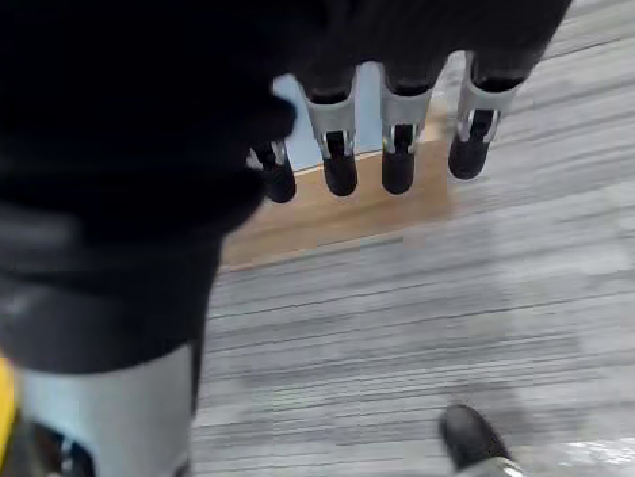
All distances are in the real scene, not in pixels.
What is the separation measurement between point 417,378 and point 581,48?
2.150ft

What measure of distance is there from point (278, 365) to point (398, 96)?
63.7cm

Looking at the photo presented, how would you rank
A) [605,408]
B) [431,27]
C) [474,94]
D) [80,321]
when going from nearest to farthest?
[80,321] < [431,27] < [474,94] < [605,408]

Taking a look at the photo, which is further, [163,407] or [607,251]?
[607,251]

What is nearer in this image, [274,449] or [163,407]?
[163,407]

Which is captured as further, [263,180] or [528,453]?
[528,453]

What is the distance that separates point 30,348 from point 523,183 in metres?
0.760

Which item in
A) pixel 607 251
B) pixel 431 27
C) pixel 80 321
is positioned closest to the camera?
pixel 80 321

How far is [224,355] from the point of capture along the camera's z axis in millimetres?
761

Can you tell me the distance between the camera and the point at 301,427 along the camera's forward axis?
25.85 inches

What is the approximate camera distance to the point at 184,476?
0.081 meters

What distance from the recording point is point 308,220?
2.342 ft

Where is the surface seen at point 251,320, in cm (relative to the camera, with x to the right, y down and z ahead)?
(-12.0, 14.9, 77.6)

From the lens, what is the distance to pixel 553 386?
56.4 centimetres

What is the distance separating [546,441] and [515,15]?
23.93 inches

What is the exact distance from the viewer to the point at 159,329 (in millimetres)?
63

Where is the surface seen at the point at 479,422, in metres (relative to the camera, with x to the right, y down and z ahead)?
(0.207, 0.234, 0.525)

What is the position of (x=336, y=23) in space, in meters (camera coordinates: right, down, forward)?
(0.003, -0.035, 0.074)

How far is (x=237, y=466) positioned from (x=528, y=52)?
714 millimetres

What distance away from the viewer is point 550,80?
0.771 meters

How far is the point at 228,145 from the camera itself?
6.4 centimetres

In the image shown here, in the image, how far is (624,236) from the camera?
615 millimetres

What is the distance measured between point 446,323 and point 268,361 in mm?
304
